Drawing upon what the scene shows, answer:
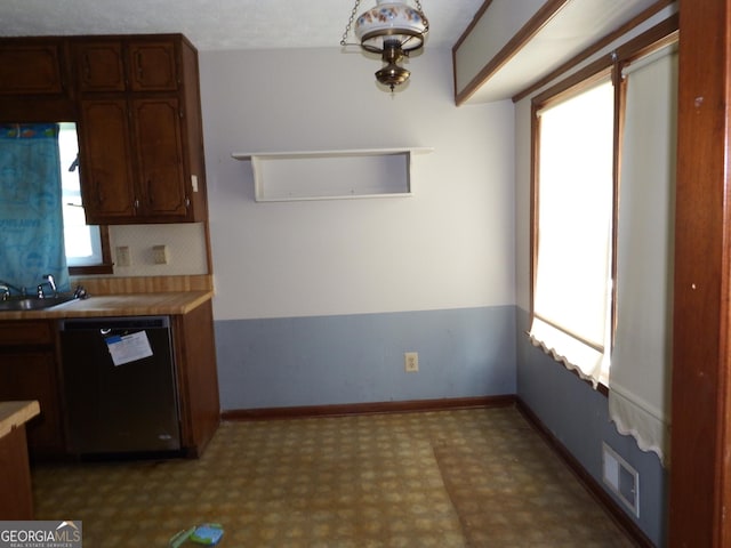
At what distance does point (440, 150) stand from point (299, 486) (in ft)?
7.09

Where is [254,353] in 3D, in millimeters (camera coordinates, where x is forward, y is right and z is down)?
(3236, -746, 531)

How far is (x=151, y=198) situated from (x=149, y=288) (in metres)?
0.63

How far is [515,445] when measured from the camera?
279 cm

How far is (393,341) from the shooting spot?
3266mm

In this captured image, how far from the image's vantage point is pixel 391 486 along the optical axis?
95.7 inches

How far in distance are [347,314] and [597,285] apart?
160 centimetres

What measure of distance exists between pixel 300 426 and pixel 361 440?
458 mm

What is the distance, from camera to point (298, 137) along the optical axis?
3.08 m

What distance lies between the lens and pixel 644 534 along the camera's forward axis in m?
1.90

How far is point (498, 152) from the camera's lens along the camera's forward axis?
10.4 ft

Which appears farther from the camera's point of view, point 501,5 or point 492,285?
point 492,285

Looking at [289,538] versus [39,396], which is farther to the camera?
[39,396]

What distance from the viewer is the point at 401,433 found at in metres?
3.01

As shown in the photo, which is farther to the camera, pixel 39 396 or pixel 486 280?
pixel 486 280

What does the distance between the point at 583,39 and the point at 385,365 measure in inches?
86.0

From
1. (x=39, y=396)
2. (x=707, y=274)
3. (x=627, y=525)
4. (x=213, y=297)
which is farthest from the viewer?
(x=213, y=297)

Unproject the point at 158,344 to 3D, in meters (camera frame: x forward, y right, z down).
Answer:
(2.58, -1.11, 0.37)

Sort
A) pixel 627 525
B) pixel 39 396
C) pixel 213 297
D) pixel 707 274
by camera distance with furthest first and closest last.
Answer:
pixel 213 297 > pixel 39 396 > pixel 627 525 > pixel 707 274

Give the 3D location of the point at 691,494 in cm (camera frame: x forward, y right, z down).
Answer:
(75, 51, 34)

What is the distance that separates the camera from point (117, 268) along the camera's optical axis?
3113 mm

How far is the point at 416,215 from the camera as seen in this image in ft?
10.4

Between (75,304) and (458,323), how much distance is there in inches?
93.2
